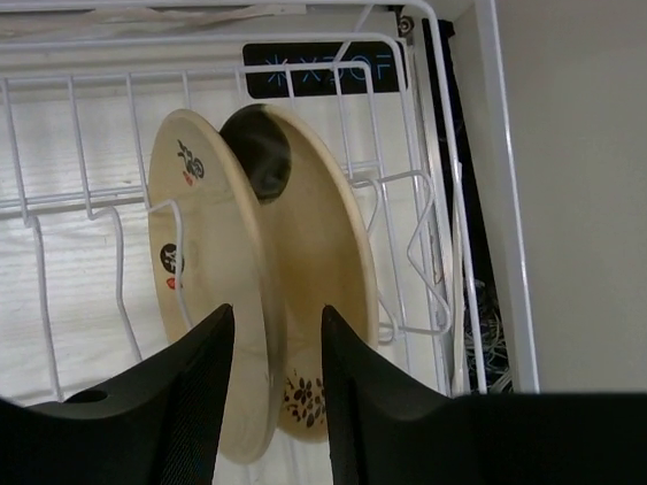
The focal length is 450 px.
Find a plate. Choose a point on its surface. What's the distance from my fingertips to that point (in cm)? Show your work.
Where the fingertips would meet: at (277, 315), depth ~ 14.9 cm
Plate: at (221, 217), depth ~ 19.5 cm
Forward = object depth - fingertip depth = 19.5 - 14.9 = 4.6 cm
Right of the fingertips ~ -2.6 cm
Down from the fingertips ~ -3.7 cm
Straight-line distance = sqrt(forward**2 + right**2 + down**2) = sqrt(4.6**2 + (-2.6)**2 + (-3.7)**2) = 6.5 cm
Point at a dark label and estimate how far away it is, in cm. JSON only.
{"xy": [315, 81], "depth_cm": 28.7}
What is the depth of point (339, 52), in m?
0.271
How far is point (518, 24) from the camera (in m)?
0.297
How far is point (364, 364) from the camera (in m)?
0.094
